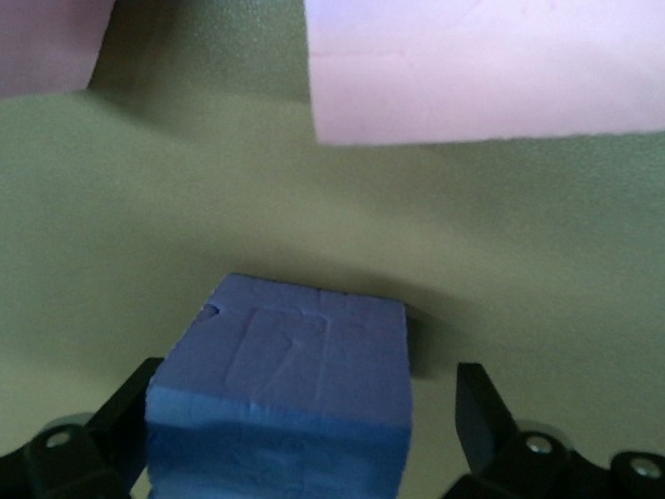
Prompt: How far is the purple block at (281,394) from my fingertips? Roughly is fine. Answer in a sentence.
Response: It's 6 centimeters.

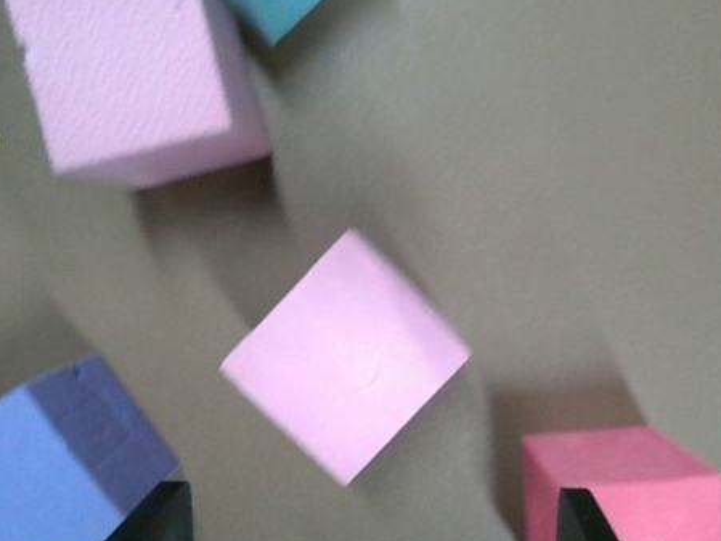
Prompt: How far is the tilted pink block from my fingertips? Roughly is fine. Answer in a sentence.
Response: It's 6 centimeters.

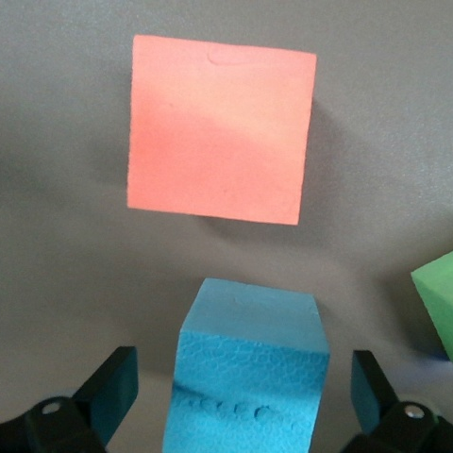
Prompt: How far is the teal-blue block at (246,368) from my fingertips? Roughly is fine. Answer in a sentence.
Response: It's 3 centimeters.

